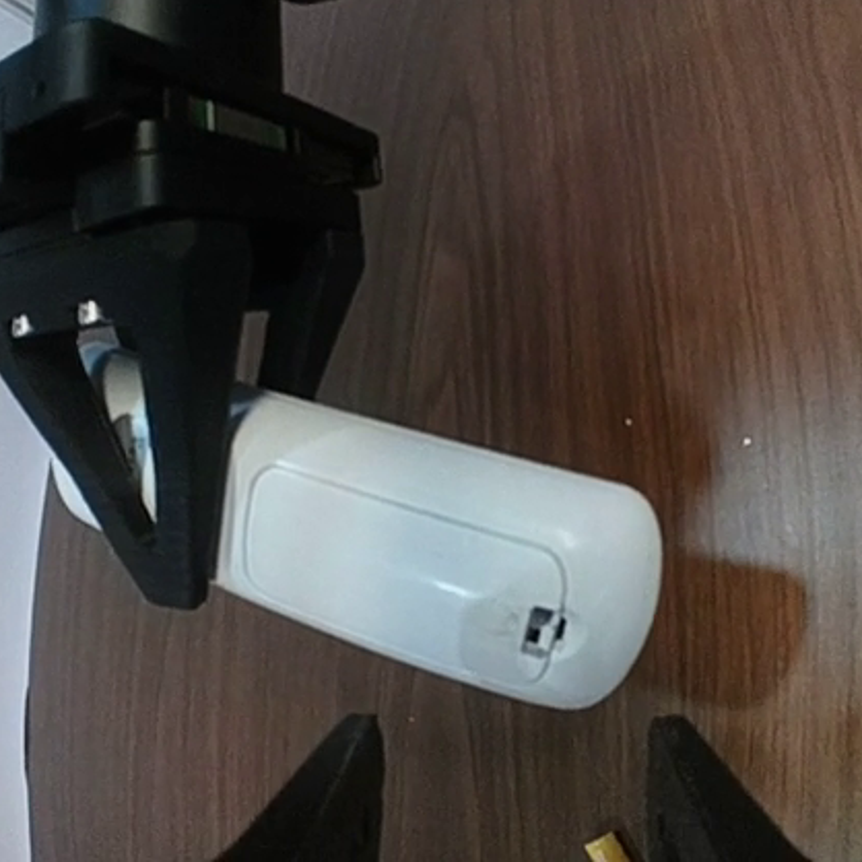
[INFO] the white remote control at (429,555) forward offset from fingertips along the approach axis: 3 cm
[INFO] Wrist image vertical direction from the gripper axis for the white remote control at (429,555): Up
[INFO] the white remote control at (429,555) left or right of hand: Left
